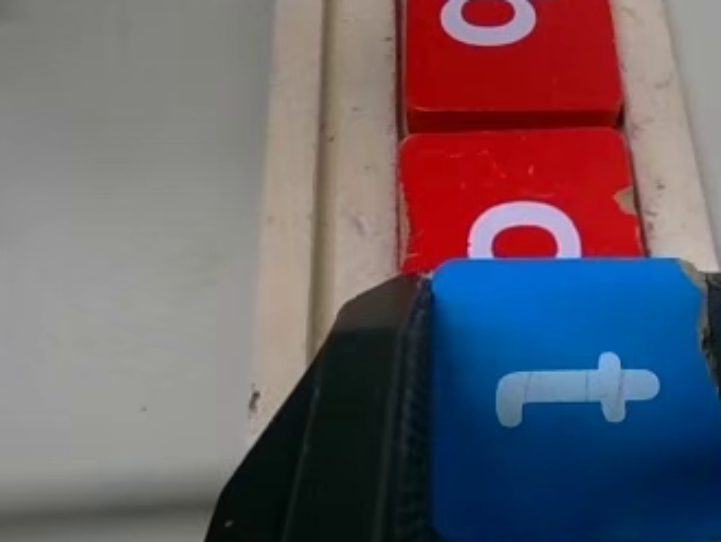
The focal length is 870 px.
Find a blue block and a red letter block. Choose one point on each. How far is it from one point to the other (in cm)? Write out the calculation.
Blue block: at (599, 457), depth: about 8.4 cm
Red letter block: at (507, 31), depth: about 12.4 cm
Difference in the image plane: about 5.0 cm
Depth difference = 12.4 - 8.4 = 4.0 cm
Straight-line distance = sqrt(difference in the image plane^2 + depth difference^2) = sqrt(5.0^2 + 4.0^2) = 6.4 cm
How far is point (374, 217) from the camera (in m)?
0.12
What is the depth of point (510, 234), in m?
0.11
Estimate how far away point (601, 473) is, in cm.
8.3
